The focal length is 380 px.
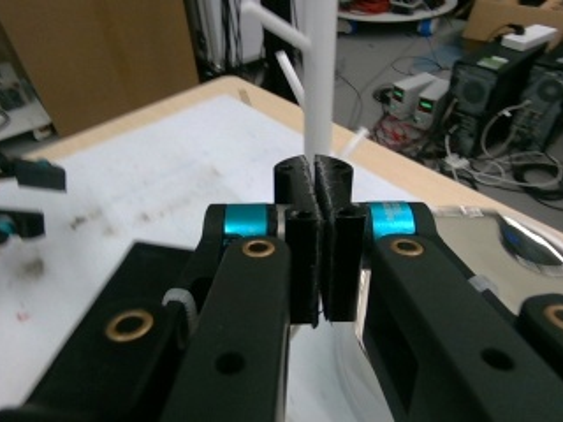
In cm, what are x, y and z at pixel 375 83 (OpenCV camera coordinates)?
(52.7, -71.5, 214.0)

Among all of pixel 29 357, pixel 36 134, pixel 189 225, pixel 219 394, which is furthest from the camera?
pixel 36 134

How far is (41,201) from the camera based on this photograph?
435 mm

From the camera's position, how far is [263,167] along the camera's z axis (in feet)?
1.503

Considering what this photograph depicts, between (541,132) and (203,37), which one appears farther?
(203,37)

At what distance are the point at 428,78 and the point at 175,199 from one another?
5.558ft

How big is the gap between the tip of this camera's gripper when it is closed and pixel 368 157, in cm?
37.6

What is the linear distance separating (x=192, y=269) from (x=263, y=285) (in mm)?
23

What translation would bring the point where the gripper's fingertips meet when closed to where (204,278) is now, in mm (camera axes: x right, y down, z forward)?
(-24, 8, -32)

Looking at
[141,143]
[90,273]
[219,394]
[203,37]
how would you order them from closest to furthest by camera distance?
[219,394] < [90,273] < [141,143] < [203,37]

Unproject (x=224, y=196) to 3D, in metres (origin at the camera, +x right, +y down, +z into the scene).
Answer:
(-0.063, -0.017, 0.423)

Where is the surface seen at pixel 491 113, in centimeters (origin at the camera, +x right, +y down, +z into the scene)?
(78.8, -36.7, 143.1)

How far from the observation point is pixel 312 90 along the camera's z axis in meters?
0.246

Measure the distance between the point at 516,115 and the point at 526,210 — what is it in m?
0.414

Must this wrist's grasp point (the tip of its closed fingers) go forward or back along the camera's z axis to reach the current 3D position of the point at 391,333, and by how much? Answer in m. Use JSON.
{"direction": "back", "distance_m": 0.035}

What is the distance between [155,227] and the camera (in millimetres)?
393

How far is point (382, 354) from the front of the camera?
7.8 centimetres

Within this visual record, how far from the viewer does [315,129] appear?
267mm

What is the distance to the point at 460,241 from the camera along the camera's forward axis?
233mm

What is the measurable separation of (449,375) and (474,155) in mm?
1679

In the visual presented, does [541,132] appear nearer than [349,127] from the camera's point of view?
Yes

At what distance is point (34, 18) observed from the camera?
1.505m

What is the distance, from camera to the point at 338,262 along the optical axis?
93mm

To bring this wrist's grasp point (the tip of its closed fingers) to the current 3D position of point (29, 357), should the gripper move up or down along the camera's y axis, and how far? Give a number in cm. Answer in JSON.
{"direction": "down", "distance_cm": 10.7}

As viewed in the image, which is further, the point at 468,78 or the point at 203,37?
the point at 203,37

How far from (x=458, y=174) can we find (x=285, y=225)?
5.063ft

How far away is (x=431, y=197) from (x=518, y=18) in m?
2.169
